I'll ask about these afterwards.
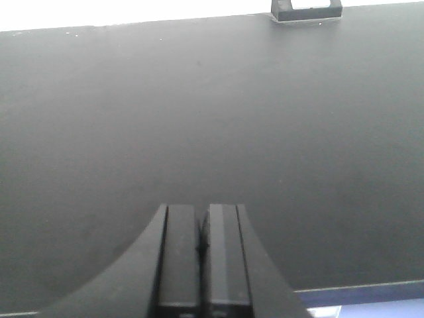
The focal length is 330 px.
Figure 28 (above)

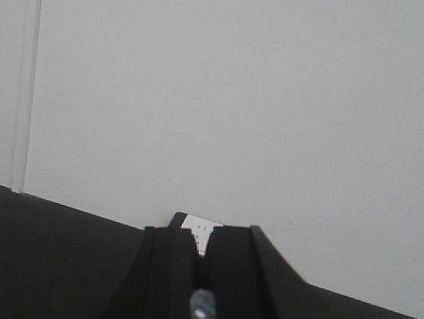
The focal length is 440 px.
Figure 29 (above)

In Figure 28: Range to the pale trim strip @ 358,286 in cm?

24.1 cm, roughly.

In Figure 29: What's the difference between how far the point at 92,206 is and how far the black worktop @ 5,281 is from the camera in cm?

That's about 33.7 cm.

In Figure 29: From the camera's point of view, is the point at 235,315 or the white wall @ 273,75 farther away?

I think the white wall @ 273,75.

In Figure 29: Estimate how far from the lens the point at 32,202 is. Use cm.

I'd estimate 102.8 cm.

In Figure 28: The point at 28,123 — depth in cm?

About 45.5 cm from the camera.

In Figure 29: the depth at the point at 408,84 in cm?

It's about 78.3 cm away.

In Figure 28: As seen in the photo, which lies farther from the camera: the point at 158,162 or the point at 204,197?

It's the point at 158,162.

